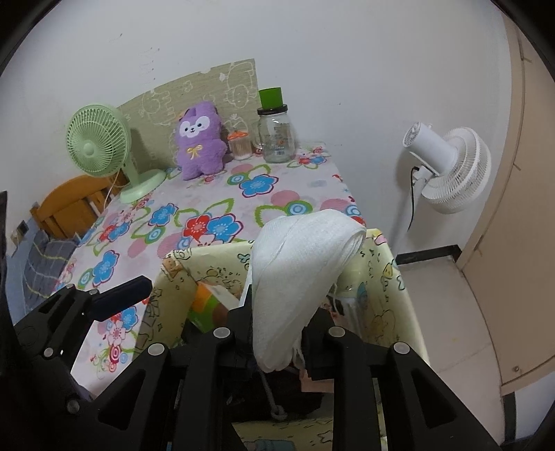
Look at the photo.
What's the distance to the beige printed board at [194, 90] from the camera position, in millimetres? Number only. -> 479
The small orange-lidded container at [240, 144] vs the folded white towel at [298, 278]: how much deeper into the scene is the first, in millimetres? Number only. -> 453
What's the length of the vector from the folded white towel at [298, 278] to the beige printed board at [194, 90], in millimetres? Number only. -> 644
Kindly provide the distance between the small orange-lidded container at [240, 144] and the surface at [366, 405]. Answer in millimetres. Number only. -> 585
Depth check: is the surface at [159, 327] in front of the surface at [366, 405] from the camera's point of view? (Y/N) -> N
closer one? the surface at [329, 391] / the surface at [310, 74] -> surface at [329, 391]
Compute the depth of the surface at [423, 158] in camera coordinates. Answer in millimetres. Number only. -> 457
